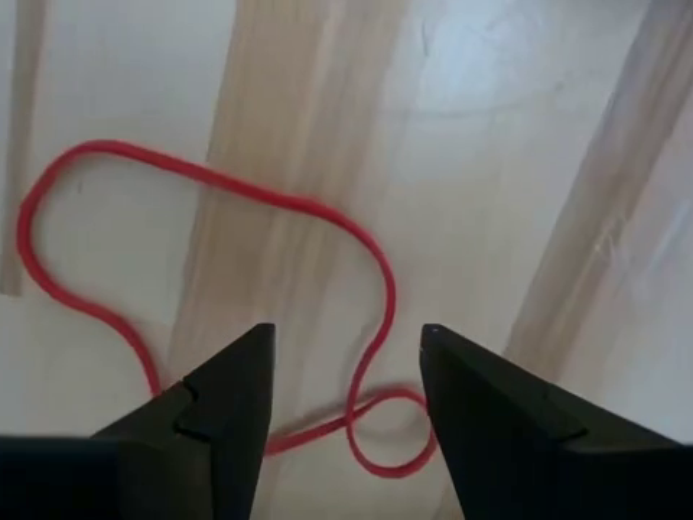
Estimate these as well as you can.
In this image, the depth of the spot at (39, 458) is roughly 3 cm.
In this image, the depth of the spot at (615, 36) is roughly 11 cm.
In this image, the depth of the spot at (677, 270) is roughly 14 cm.
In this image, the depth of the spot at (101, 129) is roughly 10 cm.
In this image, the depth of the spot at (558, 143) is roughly 12 cm.
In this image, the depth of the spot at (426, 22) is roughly 10 cm.
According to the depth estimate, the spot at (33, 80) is 9 cm from the camera.
